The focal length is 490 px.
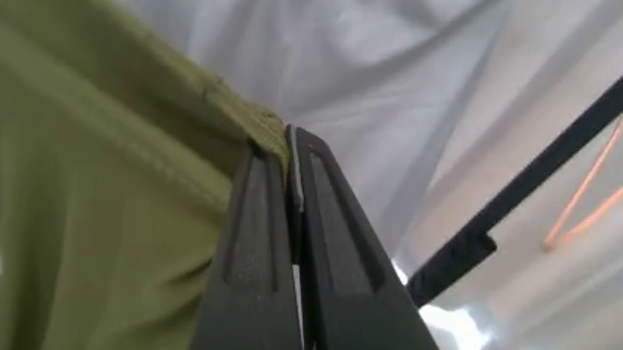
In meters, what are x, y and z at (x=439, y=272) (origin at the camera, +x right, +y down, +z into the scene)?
(0.139, 0.109, 0.568)

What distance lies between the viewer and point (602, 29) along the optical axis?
996mm

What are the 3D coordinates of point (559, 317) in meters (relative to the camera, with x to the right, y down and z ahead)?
(0.628, 0.366, 1.354)

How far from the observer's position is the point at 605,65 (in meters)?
1.028

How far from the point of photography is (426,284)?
1.910ft

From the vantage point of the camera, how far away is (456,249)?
0.547m

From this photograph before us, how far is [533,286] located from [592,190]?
1.032ft

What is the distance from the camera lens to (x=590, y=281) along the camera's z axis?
126.2cm

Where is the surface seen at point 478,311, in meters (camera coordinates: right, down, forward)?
(0.464, 0.387, 1.464)

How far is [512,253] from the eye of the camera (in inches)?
52.01

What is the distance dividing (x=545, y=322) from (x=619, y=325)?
0.156 m

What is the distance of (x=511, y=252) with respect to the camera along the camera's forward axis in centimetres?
131.9

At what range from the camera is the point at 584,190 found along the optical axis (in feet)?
3.850

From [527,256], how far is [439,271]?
0.854 meters

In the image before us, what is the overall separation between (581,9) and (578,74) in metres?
0.132

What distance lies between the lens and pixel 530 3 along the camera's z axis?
3.306ft
